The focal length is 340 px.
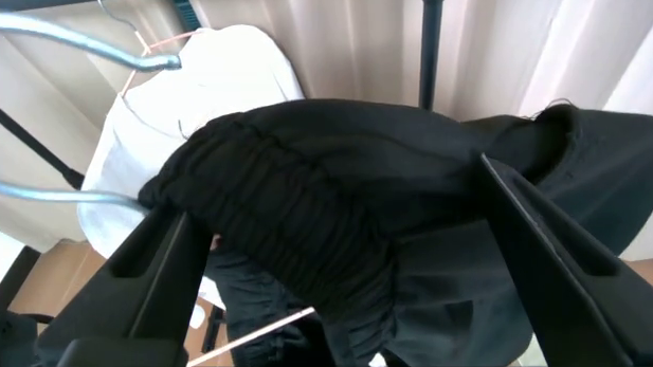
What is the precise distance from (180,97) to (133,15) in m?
0.26

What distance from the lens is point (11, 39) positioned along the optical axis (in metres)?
0.80

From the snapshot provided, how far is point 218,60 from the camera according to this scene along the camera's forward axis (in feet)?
2.35

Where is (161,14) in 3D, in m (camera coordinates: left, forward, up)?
(0.363, 0.737, 0.372)

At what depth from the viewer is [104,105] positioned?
95.2 centimetres

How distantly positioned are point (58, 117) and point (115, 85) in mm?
270

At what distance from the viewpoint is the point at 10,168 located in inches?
45.90

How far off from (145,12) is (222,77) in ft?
0.74

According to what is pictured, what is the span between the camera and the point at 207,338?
124.6 cm

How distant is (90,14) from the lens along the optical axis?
2.419 ft

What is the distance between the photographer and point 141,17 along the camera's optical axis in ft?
2.43

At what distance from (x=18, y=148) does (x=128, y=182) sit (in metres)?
0.80

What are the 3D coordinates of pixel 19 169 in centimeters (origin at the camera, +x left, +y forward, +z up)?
(108.0, 116.3, 4.8)

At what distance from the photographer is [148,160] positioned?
619mm

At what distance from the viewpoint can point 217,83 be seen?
72.0cm

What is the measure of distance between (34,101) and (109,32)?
0.38 meters

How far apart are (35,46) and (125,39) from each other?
0.25m

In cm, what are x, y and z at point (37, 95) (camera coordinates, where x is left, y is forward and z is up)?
(80.5, 92.3, 24.5)
